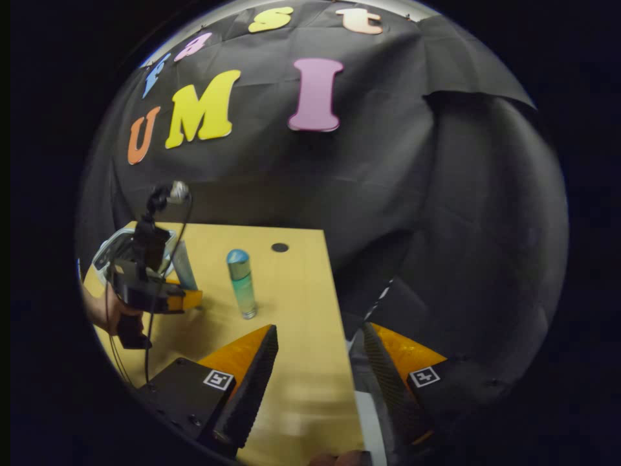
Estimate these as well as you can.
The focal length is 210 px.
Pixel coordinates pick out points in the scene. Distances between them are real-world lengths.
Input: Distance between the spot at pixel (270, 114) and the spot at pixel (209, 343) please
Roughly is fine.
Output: 731 mm
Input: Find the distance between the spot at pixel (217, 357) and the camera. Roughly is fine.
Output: It's 84 mm away.
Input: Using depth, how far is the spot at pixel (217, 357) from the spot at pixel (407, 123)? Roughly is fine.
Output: About 824 mm, straight-line.
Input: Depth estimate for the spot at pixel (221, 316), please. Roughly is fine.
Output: Depth: 375 mm.
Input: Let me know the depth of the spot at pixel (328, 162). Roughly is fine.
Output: The depth is 676 mm.
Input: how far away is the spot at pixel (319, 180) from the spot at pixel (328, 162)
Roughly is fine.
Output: 76 mm
